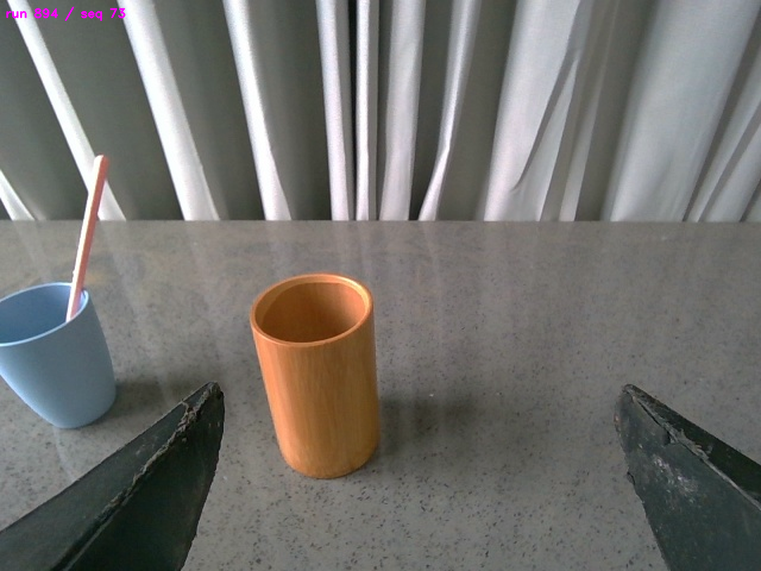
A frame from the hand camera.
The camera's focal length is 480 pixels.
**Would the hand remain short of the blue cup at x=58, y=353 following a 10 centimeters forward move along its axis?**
yes

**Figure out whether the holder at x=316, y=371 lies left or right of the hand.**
left

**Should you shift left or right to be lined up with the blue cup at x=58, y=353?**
left

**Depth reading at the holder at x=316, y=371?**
roughly 28.9 centimeters

